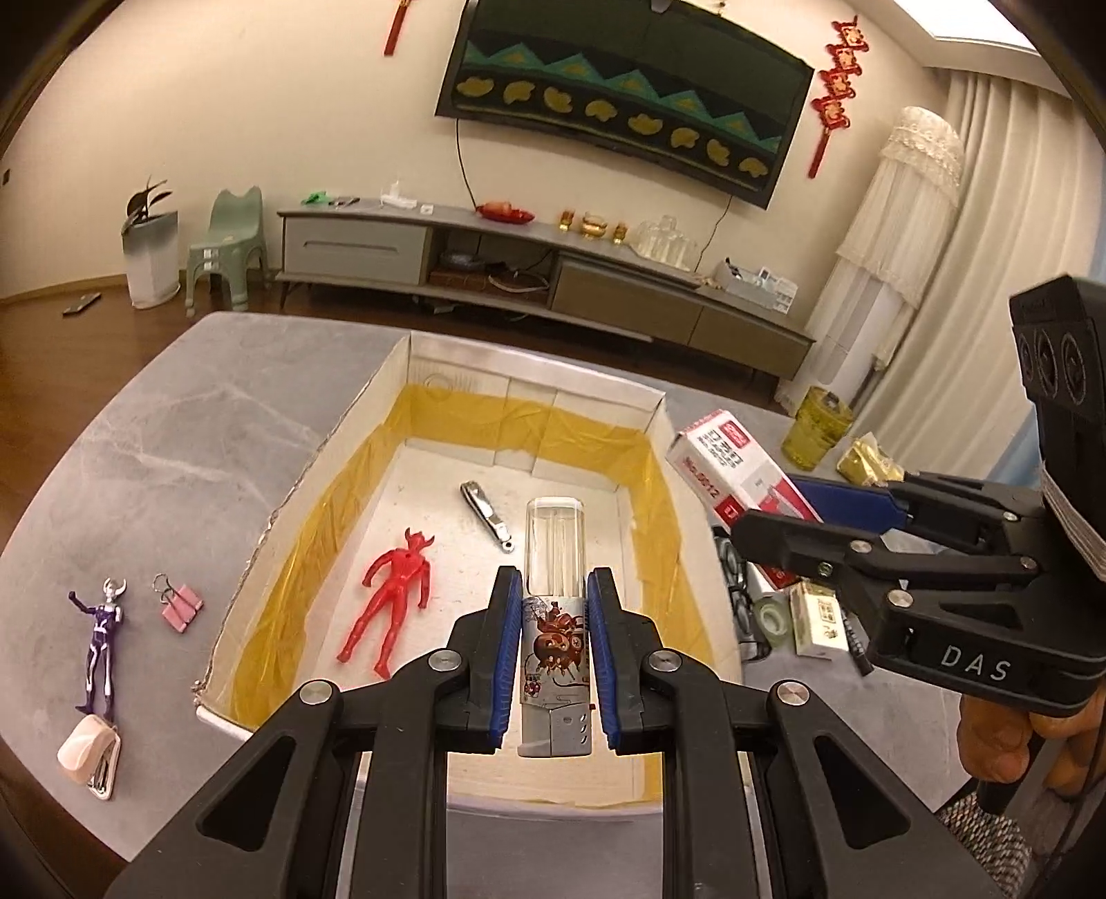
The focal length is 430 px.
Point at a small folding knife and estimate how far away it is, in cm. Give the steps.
Position in the image: (485, 516)
Edge pixels: (465, 482), (514, 549)
Size in the image = sqrt((514 - 465)**2 + (549 - 482)**2) = 83 px
Physical size ~ 7.2 cm
Depth = focal length * physical size / size in the image = 430 * 7.2 / 83 = 37.3 cm
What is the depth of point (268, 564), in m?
0.161
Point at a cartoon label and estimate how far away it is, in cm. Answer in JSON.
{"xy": [554, 609], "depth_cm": 11.7}
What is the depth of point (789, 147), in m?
1.298
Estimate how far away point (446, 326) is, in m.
1.640
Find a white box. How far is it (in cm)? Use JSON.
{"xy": [525, 386], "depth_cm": 35.2}
